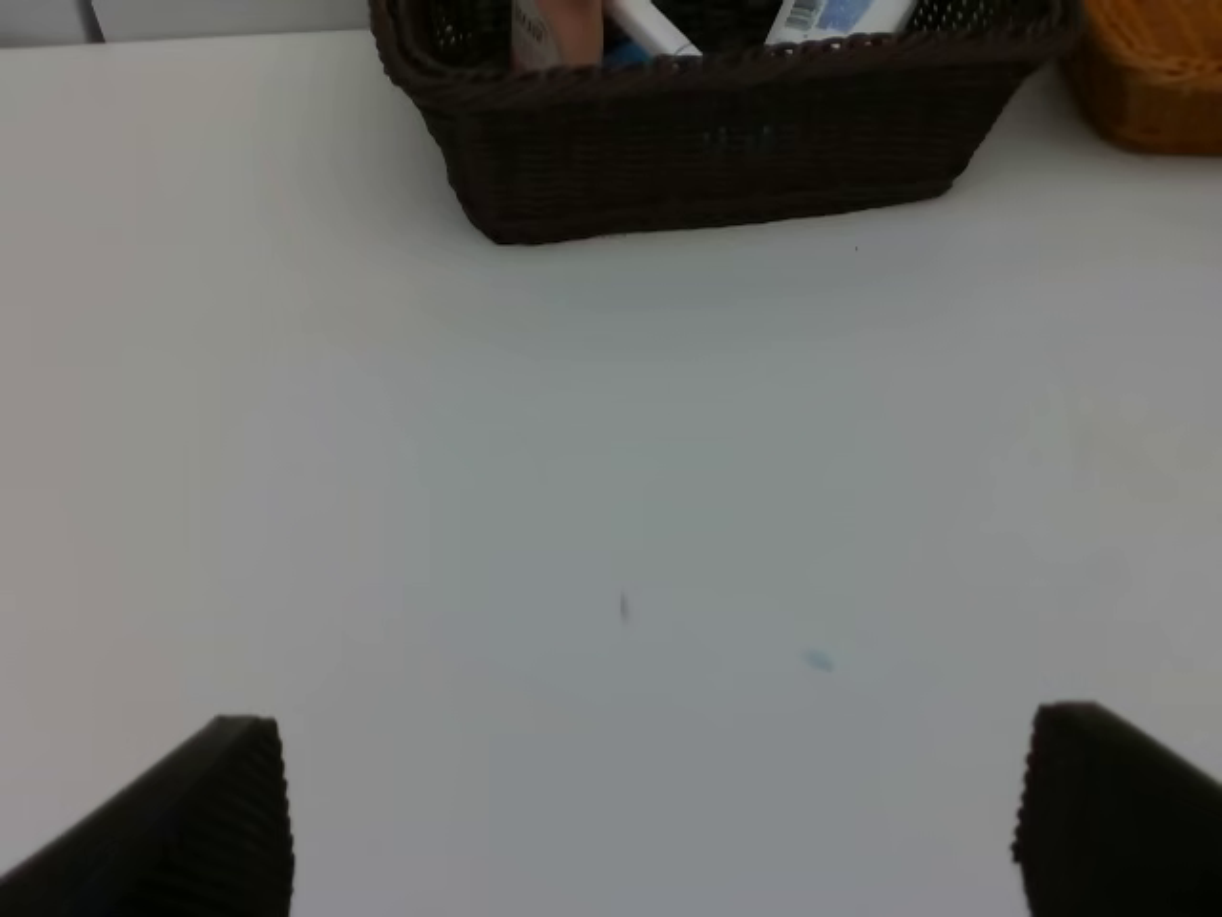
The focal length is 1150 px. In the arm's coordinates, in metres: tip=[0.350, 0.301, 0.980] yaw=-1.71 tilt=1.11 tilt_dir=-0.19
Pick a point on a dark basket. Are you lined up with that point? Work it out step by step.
Dark basket: pixel (726, 155)
Where the gripper would land if lowered straight down: below the picture
Gap right in the picture ≈ 0.058 m
Gap up in the picture ≈ 0.346 m
Picture right, in the arm's axes = (cos(yaw), sin(yaw)) = (cos(-1.71), sin(-1.71)) = (-0.139, -0.990)
Picture up, in the arm's axes = (-sin(yaw), cos(yaw)) = (0.990, -0.139)
Move = gap right · picture right + gap up · picture up = 0.058 · (-0.139, -0.990) + 0.346 · (0.990, -0.139) = (0.334, -0.106) m
Goal = tip + move = (0.350, 0.301) + (0.334, -0.106) = (0.684, 0.195) m
Length of the move = √(0.334² + (-0.106)²) = 0.350 m
Lined up (within 0.02 m)? 0.350 ≥ 0.02, so no
